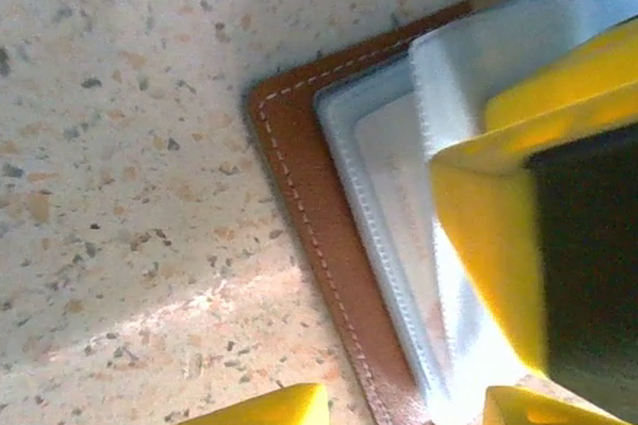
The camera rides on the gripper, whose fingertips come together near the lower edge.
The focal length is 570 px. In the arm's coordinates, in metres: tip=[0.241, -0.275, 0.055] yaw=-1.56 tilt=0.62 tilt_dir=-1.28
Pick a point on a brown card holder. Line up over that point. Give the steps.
Brown card holder: at (279, 103)
Going straight down, the gripper lands at: (293, 304)
Offset right in the picture ≈ -0.004 m
Offset up in the picture ≈ 0.046 m
Picture right, in the arm's axes = (cos(yaw), sin(yaw)) = (cos(-1.56), sin(-1.56)) = (0.011, -1.000)
Picture up, in the arm's axes = (-sin(yaw), cos(yaw)) = (1.000, 0.011)
Move = offset right × picture right + offset up × picture up = -0.004 × (0.011, -1.000) + 0.046 × (1.000, 0.011) = (0.046, 0.005) m
Target = tip + move = (0.241, -0.275) + (0.046, 0.005) = (0.287, -0.270) m
Length of the move = √(0.046² + 0.005²) = 0.046 m
Lined up before moving (within 0.02 m)? 0.046 ≥ 0.02, so no
